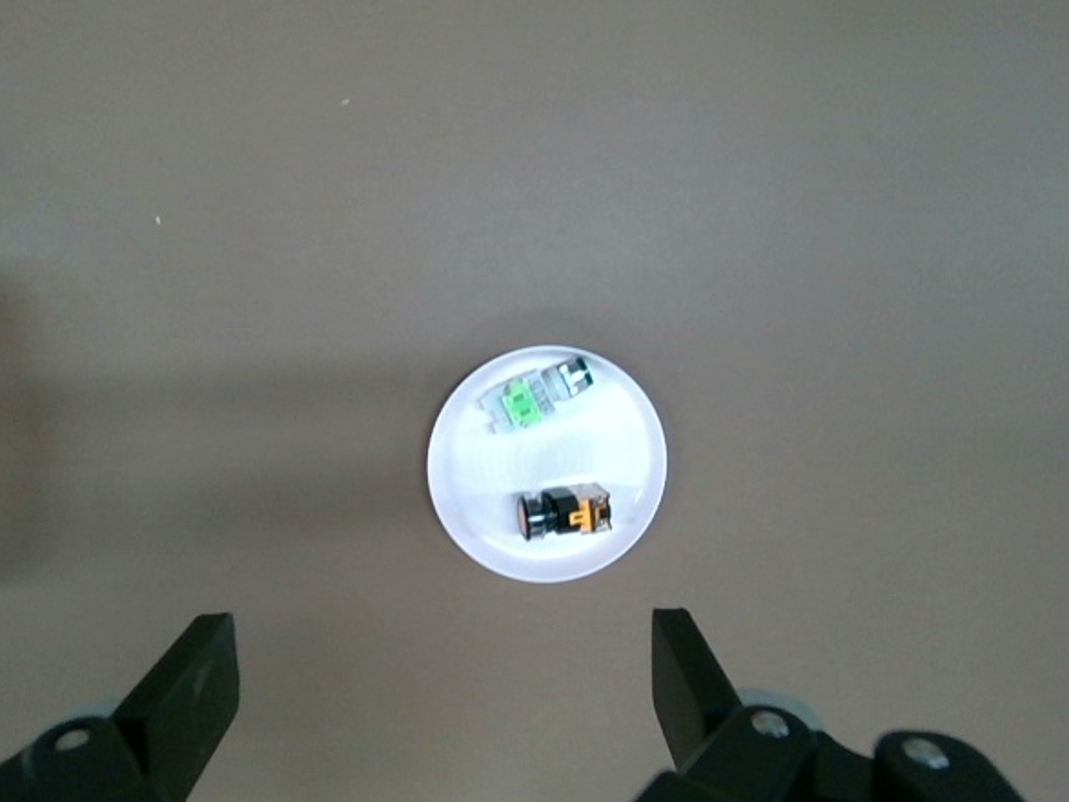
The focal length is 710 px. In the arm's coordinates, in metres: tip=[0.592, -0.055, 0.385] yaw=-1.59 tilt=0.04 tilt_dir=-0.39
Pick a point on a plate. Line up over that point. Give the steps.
Plate: at (601, 438)
Where the gripper would land: (464, 406)
Gap right in the image ≈ 0.107 m
Gap up in the image ≈ -0.029 m
Image right, in the arm's axes = (cos(yaw), sin(yaw)) = (cos(-1.59), sin(-1.59)) = (-0.019, -1.000)
Image up, in the arm's axes = (-sin(yaw), cos(yaw)) = (1.000, -0.019)
Move = gap right * image right + gap up * image up = 0.107 * (-0.019, -1.000) + (-0.029) * (1.000, -0.019) = (-0.031, -0.106) m
Goal = tip + move = (0.592, -0.055) + (-0.031, -0.106) = (0.561, -0.161) m
Distance to move = sqrt((-0.031)^2 + (-0.106)^2) = 0.110 m
Lined up to begin with (within 0.02 m)? 0.110 >= 0.02, so no
